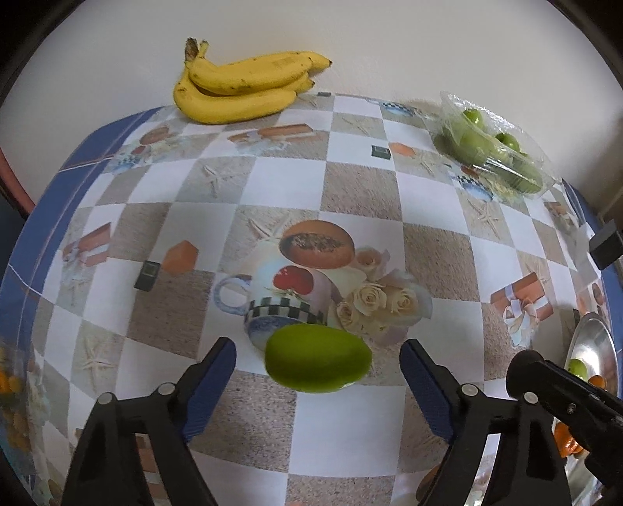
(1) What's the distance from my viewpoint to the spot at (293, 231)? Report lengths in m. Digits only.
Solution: 0.175
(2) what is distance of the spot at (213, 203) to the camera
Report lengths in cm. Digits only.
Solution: 18.4
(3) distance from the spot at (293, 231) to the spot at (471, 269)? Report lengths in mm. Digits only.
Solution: 148
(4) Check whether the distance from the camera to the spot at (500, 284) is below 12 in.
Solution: yes
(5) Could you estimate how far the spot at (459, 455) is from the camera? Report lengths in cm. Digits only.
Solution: 4.2
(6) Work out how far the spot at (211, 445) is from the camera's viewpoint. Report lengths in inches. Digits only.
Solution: 4.3
